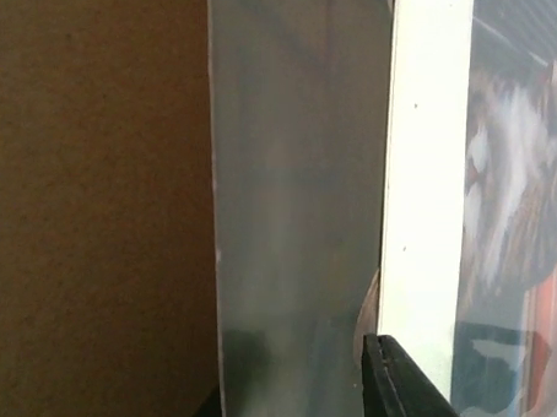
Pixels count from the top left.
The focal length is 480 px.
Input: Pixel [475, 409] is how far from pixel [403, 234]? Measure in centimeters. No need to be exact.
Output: 10 cm.
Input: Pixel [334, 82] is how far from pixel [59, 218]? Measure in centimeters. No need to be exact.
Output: 7 cm.
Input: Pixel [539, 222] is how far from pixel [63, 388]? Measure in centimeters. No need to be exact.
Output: 22 cm.
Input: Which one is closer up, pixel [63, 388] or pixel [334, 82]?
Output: Pixel [63, 388].
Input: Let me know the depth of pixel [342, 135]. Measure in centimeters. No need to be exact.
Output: 11 cm.
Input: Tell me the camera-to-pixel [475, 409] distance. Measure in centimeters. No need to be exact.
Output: 19 cm.
